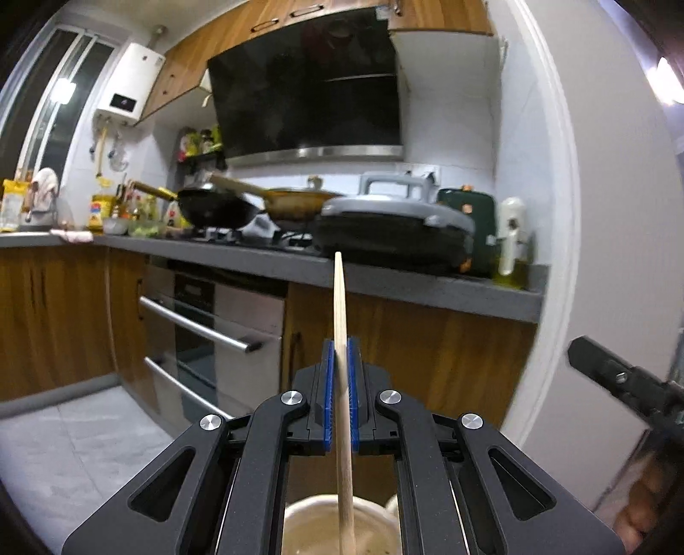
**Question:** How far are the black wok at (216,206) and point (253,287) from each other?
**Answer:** roughly 0.531 metres

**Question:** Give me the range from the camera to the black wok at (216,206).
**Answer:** It's 0.878 metres away.

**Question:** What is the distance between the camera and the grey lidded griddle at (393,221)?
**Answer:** 0.366 metres.

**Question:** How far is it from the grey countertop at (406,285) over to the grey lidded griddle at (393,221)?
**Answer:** I get 0.095 metres.

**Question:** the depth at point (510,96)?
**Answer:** Approximately 0.468 metres.

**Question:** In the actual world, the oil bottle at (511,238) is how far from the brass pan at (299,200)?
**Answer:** approx 0.515 metres

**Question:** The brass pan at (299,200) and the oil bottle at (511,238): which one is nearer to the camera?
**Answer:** The oil bottle, it seems.

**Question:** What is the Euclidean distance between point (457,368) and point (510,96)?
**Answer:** Around 0.703 metres.

